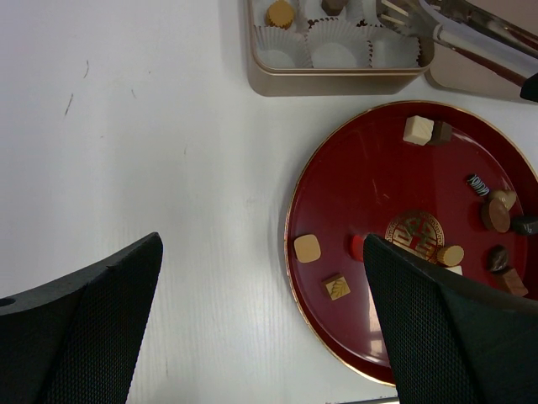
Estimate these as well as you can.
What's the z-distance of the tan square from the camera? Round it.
34 cm
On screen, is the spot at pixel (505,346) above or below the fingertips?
below
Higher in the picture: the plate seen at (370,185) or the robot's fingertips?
the plate seen at (370,185)
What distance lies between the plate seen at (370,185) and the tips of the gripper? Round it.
24 cm
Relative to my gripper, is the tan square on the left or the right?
right
